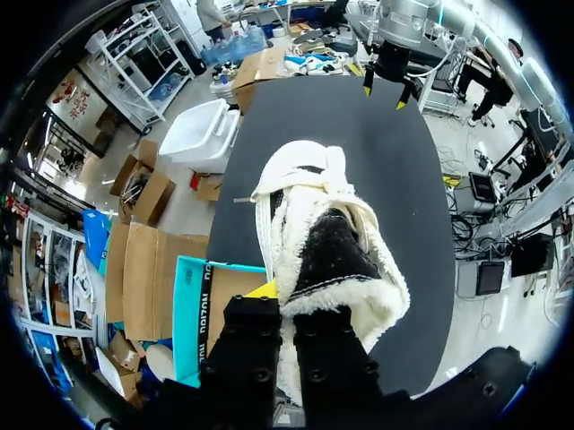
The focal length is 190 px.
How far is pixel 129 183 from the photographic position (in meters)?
1.433

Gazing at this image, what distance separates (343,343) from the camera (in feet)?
0.190

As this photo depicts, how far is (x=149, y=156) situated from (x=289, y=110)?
1.502 m

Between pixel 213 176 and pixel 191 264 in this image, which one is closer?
pixel 191 264

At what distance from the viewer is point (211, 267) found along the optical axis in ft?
1.519

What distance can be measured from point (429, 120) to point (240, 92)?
1.799m

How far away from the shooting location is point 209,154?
2.701 feet

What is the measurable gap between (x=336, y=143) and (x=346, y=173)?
0.355 ft

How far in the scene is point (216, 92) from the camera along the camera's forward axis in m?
1.628

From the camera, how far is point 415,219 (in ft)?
1.354

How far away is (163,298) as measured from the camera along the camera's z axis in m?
0.592

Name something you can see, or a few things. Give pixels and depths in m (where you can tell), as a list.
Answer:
- shoebox (193, 314): 0.370 m
- sneaker (322, 243)

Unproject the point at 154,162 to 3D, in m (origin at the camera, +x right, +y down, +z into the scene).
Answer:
(-1.196, -0.432, 1.343)

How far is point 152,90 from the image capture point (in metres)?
1.763

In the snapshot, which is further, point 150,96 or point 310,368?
point 150,96

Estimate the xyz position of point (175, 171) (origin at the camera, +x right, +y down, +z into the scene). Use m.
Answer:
(-1.198, -0.417, 1.716)

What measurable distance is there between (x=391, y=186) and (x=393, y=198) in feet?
0.112

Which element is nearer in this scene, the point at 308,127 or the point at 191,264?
the point at 191,264
